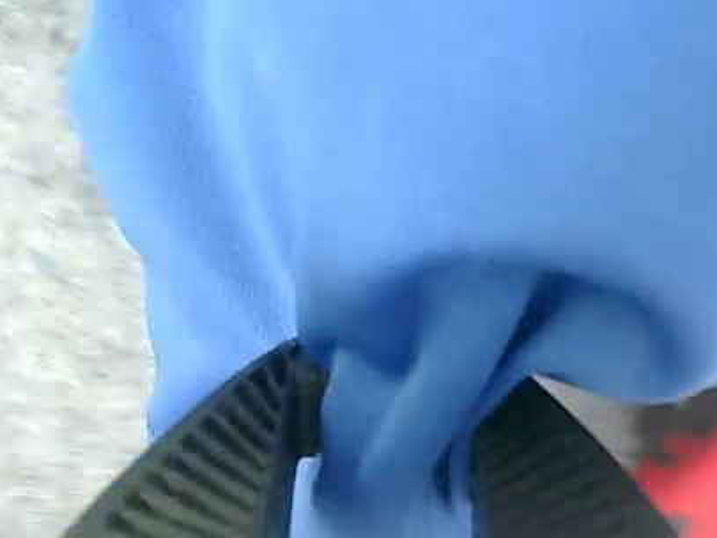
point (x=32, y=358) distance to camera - 25 cm.
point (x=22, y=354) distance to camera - 25 cm.
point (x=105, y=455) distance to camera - 26 cm.
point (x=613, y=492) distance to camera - 9 cm.
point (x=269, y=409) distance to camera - 11 cm.
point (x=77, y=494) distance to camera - 27 cm.
